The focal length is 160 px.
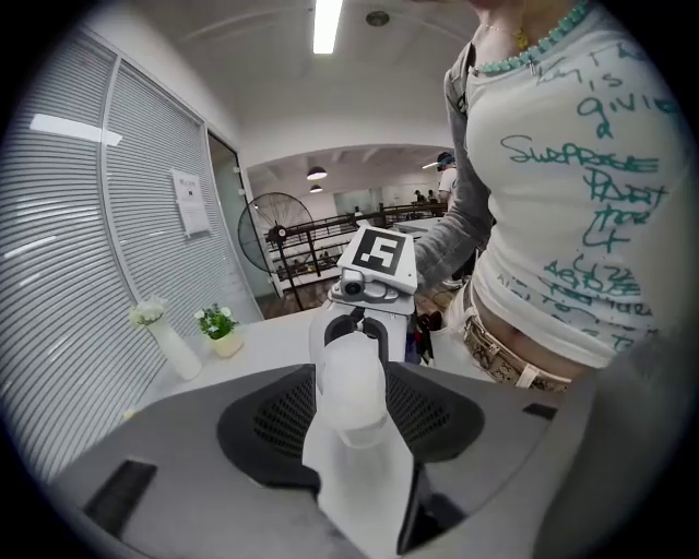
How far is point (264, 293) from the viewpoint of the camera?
100.20 inches

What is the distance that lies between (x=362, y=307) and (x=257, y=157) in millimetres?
2996

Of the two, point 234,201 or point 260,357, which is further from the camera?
point 234,201

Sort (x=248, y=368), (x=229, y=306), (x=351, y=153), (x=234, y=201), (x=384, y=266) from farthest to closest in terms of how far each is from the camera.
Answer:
1. (x=351, y=153)
2. (x=234, y=201)
3. (x=229, y=306)
4. (x=248, y=368)
5. (x=384, y=266)

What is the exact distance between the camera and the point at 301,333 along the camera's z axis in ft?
1.844

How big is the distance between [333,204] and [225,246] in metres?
3.056

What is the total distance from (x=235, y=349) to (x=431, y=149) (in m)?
3.958

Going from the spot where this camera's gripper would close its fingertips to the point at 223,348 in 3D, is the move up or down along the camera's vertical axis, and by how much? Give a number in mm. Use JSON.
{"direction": "down", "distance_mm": 198}

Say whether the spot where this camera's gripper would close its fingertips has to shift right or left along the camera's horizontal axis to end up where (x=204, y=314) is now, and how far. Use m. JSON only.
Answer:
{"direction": "left", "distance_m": 0.534}

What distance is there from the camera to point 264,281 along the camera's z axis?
8.260 ft

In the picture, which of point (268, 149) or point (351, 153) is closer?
point (268, 149)

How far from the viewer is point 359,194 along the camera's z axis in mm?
3862

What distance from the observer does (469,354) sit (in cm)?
16.7

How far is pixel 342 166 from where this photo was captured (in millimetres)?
3444

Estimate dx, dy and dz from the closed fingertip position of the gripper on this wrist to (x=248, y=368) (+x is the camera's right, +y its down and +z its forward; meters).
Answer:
(-0.336, 0.231, 0.322)

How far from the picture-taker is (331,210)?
3929 millimetres

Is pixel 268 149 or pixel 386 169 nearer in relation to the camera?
pixel 268 149

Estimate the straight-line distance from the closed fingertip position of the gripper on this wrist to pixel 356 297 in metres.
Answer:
0.066

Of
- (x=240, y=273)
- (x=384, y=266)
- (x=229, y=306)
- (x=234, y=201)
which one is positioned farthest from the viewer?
(x=234, y=201)

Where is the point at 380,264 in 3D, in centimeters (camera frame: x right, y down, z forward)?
(2.9, -1.4, 16.3)

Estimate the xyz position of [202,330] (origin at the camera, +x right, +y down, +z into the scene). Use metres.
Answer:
(-0.559, 0.192, 0.473)

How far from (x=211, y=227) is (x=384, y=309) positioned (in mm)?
1649

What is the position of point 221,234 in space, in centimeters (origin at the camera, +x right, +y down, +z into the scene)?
(-123.3, -42.3, 127.9)

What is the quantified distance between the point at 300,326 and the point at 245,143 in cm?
296.1

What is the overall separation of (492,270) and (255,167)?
10.218 ft

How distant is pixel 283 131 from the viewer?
6.229 ft

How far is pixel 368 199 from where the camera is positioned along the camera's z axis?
12.966ft
